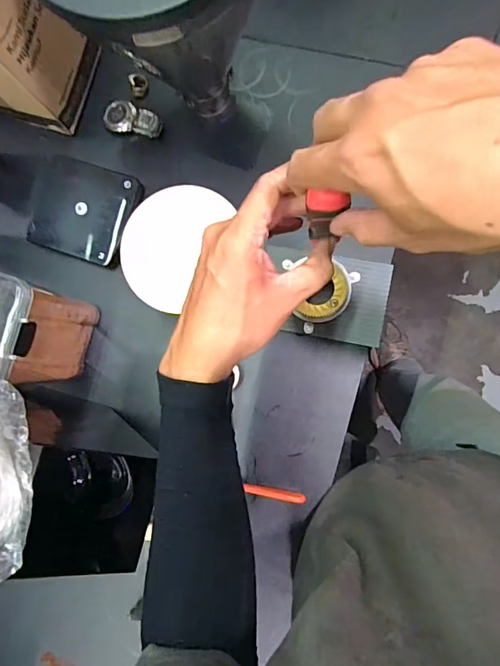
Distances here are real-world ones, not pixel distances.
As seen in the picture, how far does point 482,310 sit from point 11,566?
1407 mm

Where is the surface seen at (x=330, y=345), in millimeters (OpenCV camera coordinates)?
(93, 14, 513)

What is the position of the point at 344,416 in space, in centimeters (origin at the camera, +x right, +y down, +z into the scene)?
(11.0, 9.7, 50.9)

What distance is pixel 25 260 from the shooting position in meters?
0.57

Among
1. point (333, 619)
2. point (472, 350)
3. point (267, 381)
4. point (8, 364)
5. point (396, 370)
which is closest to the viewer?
point (333, 619)

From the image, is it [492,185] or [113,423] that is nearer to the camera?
[492,185]

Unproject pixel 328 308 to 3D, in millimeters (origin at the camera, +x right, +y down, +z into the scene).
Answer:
(84, -27, 475)

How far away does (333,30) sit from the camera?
56.4cm

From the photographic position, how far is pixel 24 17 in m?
0.44

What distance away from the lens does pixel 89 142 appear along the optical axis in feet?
1.88

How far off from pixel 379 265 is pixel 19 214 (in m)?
0.47

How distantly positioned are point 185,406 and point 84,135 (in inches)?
17.44

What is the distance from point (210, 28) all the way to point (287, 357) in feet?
1.28

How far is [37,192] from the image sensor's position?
1.916ft

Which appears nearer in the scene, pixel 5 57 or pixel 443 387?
pixel 5 57

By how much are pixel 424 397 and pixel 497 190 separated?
0.78 meters

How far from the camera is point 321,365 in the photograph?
0.52 m

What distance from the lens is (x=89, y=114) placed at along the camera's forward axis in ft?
1.89

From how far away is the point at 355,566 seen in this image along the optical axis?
35.6cm

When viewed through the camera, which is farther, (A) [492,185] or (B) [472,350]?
(B) [472,350]

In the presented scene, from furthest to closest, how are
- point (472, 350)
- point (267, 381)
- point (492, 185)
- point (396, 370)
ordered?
1. point (472, 350)
2. point (396, 370)
3. point (267, 381)
4. point (492, 185)

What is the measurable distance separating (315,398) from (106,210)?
34.6 cm

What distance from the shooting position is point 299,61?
1.776 ft
